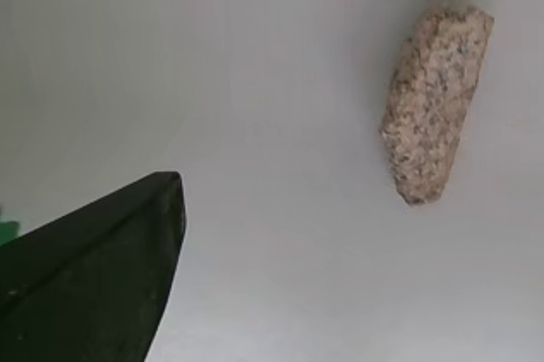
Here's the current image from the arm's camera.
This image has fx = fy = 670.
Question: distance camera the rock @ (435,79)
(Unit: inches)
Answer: 8

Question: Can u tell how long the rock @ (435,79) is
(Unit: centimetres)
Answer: 6

